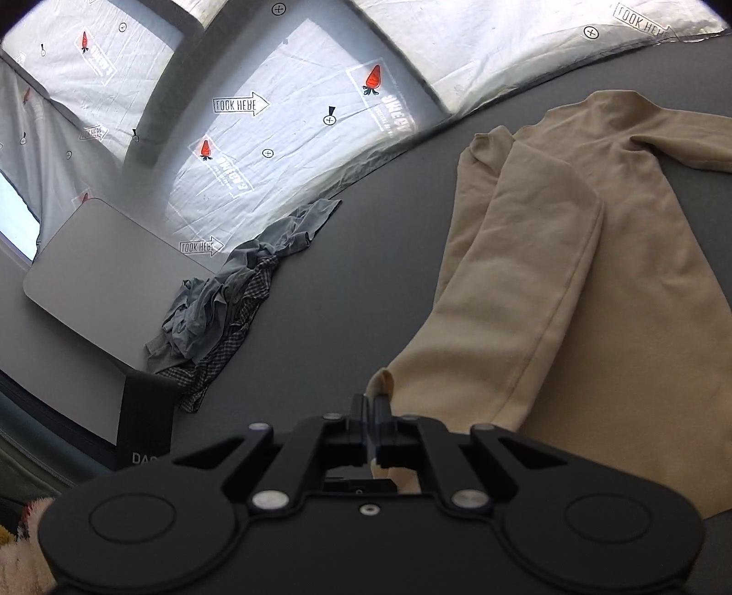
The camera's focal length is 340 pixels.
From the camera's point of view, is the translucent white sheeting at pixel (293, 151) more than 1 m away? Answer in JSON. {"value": false}
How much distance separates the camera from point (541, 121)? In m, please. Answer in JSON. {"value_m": 0.396}
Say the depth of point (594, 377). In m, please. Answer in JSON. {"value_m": 0.191}
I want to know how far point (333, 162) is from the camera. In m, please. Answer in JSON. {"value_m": 0.757}
